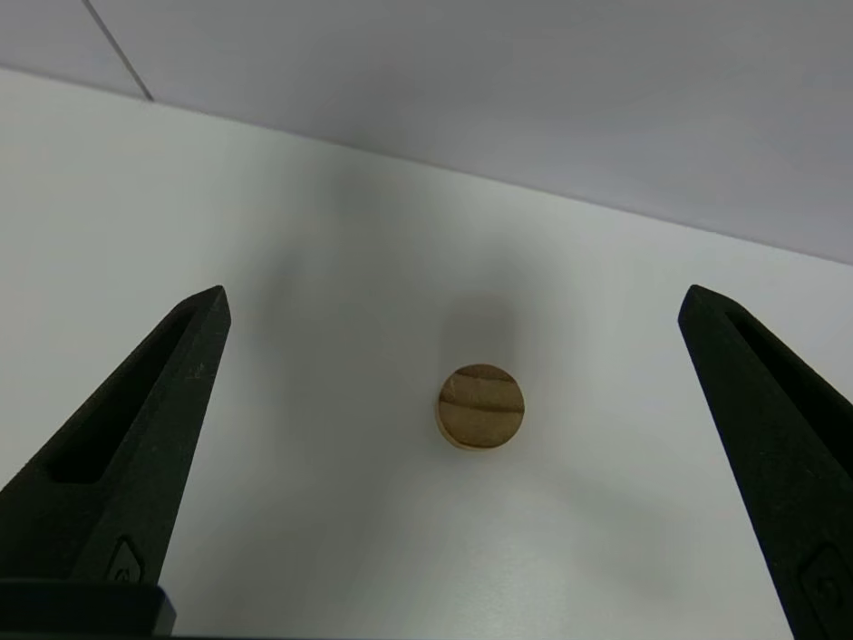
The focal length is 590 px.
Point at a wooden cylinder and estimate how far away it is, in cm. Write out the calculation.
Location: (479, 407)
Opposite edges: (436, 406), (525, 406)
Size in the image = 525 - 436 = 89 px
True size ≈ 3.5 cm
Distance = focal length * true size / size in the image = 590 * 3.5 / 89 = 23.2 cm
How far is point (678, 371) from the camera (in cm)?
25.7
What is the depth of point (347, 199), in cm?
27.6
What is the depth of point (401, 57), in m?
0.21
